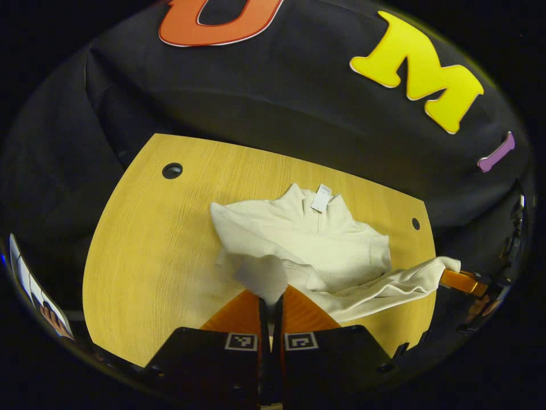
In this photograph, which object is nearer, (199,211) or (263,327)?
(263,327)

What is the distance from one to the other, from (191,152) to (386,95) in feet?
1.90

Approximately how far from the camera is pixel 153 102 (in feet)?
1.20

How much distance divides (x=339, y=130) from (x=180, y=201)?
0.46 metres

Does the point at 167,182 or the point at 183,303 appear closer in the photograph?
the point at 183,303

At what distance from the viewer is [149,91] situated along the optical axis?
327mm

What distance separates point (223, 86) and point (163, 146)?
1.051ft

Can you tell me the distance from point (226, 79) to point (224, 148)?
0.879 feet

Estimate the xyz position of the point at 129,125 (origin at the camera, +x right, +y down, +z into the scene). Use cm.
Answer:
(-51.6, -32.8, 44.0)

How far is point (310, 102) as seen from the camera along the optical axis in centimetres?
35.2

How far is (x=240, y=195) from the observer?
1.544ft

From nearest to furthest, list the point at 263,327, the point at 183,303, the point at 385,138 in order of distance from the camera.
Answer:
the point at 263,327 → the point at 183,303 → the point at 385,138

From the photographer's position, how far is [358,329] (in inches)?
2.44

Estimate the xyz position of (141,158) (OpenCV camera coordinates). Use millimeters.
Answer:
(-443, -182, 477)

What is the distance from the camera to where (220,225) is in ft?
1.25

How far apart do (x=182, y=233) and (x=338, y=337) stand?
1.299 ft

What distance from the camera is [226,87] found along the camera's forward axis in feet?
1.10

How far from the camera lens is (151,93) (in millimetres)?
332

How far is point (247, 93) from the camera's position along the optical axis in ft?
1.15

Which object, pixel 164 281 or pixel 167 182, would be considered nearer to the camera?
pixel 164 281

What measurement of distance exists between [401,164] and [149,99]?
32.32 inches

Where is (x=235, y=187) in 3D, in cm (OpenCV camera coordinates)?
(-10.2, -5.3, 48.2)

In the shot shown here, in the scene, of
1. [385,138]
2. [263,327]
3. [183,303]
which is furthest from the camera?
[385,138]
